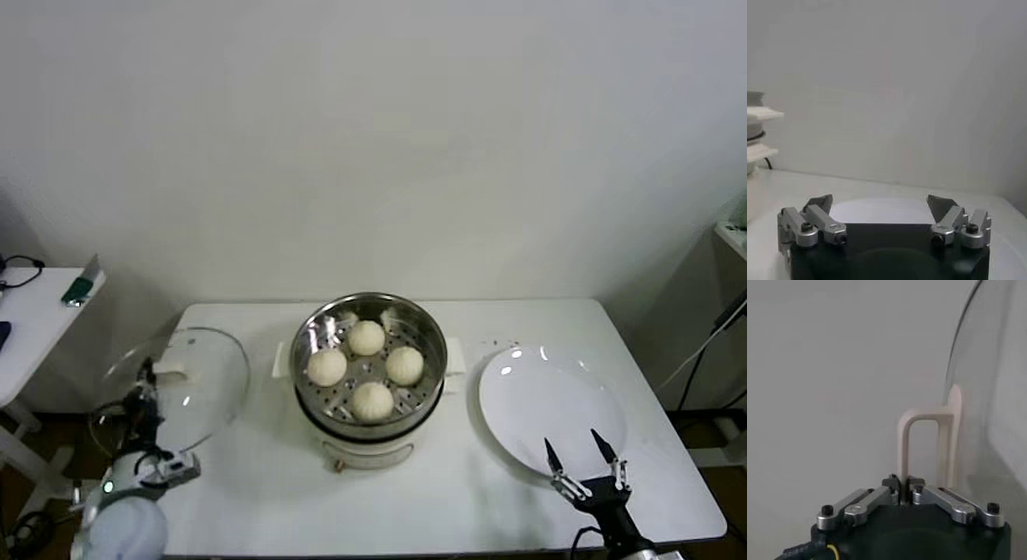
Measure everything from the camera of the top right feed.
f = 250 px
1. Check the photo: how much farther is the point at <888, 24> than the white plate at <881, 211>?
14.7 cm.
2. How far off is the point at <976, 127> from whoever took this picture?
65.1 cm.
3. nearer the camera? the point at <764, 248> or the point at <771, 146>
The point at <764, 248>.
4. how far away is the point at <936, 43> from the camera in this shot
62.1 cm.
5. Quick check: how far is the point at <976, 127> from the white plate at <881, 211>?
34.2 cm.
6. Taking depth into account, what's the distance between the point at <949, 27> and the point at <764, 248>?
60.1 cm.
